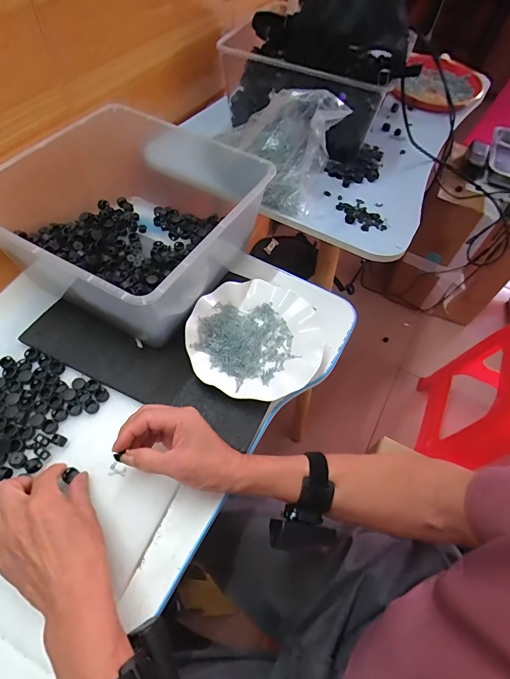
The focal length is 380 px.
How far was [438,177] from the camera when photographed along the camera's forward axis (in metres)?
1.028

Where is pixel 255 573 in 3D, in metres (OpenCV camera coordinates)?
(0.000, 0.324, 0.520)

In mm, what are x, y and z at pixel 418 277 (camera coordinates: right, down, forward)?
(556, -212, 1274)

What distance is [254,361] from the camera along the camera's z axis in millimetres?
508

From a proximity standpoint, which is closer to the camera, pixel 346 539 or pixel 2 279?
pixel 346 539

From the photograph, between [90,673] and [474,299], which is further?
[474,299]

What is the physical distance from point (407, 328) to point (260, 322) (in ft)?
3.374

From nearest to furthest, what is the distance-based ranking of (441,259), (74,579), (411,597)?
(74,579) → (411,597) → (441,259)

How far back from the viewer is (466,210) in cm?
107.1

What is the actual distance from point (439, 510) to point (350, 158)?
60.7 cm

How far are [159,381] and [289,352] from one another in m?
0.179

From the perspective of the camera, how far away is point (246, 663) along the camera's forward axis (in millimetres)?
501

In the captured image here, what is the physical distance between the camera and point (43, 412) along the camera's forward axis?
0.458 metres

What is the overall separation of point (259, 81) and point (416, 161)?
33.3 centimetres

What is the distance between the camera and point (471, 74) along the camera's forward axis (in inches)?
34.16

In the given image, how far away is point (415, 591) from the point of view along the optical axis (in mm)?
418

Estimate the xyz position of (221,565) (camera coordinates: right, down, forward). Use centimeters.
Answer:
(-5.3, 35.6, 59.1)

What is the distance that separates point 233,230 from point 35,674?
0.586 m

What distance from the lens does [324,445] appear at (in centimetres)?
138.0

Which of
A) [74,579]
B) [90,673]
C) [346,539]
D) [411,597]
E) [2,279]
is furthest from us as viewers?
[2,279]

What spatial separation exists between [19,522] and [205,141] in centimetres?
52.3

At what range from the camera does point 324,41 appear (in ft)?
2.020

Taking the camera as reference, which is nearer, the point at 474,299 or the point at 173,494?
the point at 173,494
